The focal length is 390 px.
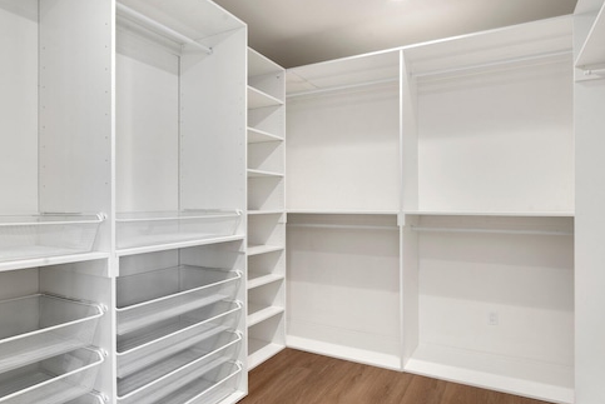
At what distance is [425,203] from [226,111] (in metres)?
1.78

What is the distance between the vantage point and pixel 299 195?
380 cm

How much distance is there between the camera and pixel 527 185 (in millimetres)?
2931

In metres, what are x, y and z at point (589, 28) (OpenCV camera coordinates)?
(1.62, -0.99, 2.31)

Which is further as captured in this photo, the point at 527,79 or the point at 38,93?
the point at 527,79

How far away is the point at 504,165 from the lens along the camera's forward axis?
3.01 meters

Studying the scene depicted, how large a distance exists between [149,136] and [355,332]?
7.80 ft

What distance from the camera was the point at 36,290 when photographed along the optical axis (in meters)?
1.80

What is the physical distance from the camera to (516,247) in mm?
2961

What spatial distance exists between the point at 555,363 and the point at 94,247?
309cm

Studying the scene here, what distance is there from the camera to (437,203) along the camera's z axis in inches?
127

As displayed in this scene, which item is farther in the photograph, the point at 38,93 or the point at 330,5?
the point at 330,5

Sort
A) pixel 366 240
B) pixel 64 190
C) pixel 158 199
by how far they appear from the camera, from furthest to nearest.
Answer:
pixel 366 240
pixel 158 199
pixel 64 190

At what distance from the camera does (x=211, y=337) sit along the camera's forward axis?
2.46m

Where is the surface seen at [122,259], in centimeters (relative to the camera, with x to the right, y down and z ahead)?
(-103, 33, 219)

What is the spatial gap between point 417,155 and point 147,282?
2.27m

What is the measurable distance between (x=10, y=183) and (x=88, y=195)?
0.38 m

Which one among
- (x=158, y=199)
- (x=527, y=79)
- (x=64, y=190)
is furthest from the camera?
(x=527, y=79)

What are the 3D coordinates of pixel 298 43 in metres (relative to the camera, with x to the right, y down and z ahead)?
(-0.04, -1.36, 3.38)

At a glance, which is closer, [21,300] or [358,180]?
[21,300]

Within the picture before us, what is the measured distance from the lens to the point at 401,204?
2854 mm

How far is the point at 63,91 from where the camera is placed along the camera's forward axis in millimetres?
1727

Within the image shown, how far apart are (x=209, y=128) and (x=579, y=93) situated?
2197 mm
